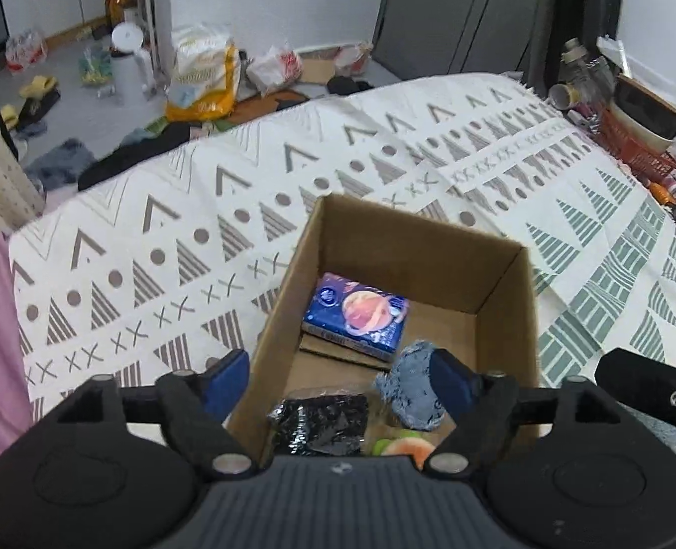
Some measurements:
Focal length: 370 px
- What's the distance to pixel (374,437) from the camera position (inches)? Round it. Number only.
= 9
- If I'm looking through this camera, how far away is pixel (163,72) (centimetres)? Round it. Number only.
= 108
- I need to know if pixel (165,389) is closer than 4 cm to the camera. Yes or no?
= no
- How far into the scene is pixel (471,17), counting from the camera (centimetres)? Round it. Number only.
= 101
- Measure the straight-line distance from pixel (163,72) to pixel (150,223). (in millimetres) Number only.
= 1106
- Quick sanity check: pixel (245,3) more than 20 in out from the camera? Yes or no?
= yes
